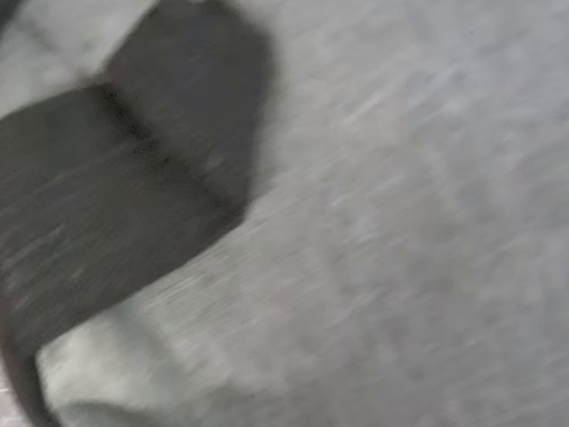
Find the depth of the grey laptop bag at (556, 243). -> Approx. 9.4 centimetres.
Find the depth of pixel (552, 12). -> Approx. 10.2 centimetres.
Find the depth of pixel (450, 115). -> Approx. 9.9 centimetres.
Find the depth of pixel (378, 58). -> Approx. 10.2 centimetres.
Find the depth of pixel (560, 145). -> Approx. 9.7 centimetres.
